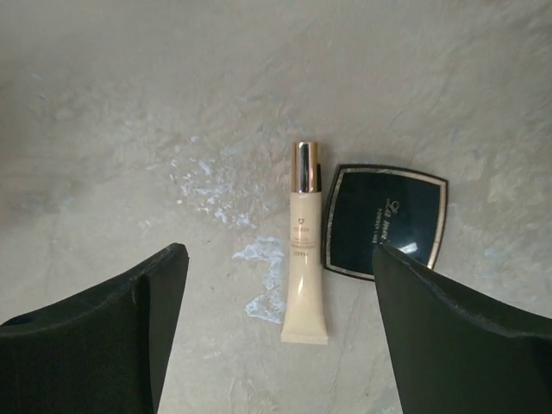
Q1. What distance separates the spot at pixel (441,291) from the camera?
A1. 93 mm

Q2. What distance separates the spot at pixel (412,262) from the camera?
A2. 119 mm

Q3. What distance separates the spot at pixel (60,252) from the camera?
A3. 252 mm

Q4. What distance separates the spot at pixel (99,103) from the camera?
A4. 236 mm

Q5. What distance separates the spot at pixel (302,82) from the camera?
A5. 222 mm

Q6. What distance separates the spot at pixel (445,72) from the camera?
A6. 213 mm

